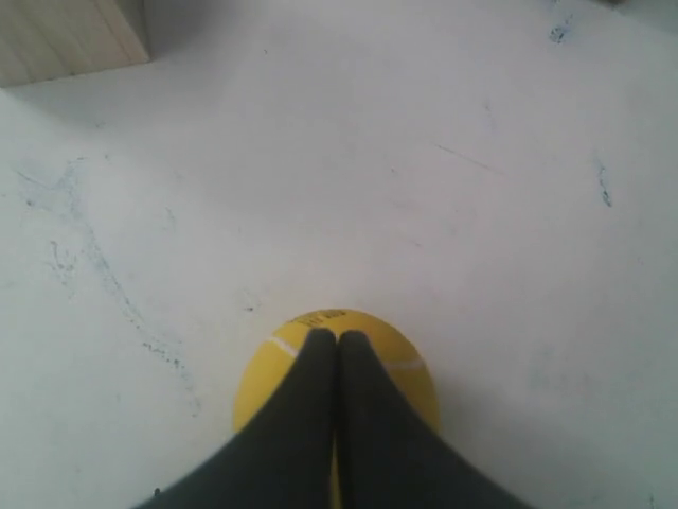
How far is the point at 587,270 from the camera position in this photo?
0.196 metres

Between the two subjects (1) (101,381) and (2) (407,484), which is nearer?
(2) (407,484)

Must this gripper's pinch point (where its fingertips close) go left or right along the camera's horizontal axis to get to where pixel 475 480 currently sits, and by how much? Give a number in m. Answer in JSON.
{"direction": "right", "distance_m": 0.018}

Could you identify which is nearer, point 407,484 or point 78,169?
point 407,484

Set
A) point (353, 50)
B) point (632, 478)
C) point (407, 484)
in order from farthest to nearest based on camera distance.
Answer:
point (353, 50), point (632, 478), point (407, 484)

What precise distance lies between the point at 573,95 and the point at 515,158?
1.44 inches

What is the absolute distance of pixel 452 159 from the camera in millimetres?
204

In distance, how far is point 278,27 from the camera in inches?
8.41

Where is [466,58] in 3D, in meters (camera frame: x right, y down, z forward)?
(0.052, -0.070, 0.213)

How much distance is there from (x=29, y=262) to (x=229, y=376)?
0.083 metres

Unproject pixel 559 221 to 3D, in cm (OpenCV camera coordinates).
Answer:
(8.4, -0.4, 20.0)

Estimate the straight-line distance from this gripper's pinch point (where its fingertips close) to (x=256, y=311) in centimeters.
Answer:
7.4

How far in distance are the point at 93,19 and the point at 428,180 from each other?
13.0 centimetres

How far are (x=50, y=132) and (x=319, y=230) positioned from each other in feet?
0.358

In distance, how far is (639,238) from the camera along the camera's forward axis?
19.9 cm

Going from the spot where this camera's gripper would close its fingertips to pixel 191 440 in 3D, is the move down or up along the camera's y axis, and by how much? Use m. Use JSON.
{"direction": "down", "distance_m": 0.039}

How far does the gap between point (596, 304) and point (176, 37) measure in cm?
19.2

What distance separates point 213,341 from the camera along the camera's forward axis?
0.186 meters

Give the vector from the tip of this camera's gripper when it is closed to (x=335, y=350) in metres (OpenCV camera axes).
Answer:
(0.000, -0.008, -0.015)

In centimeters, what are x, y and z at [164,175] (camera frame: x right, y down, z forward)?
(-6.5, -2.1, 19.8)

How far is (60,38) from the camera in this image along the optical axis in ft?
0.602

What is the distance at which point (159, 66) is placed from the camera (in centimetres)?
20.8

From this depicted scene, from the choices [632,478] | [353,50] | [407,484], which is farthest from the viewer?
[353,50]

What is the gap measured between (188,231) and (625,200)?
166 mm

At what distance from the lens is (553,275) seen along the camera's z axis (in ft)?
0.640

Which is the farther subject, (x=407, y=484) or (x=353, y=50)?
(x=353, y=50)

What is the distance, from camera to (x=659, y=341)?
0.626 feet
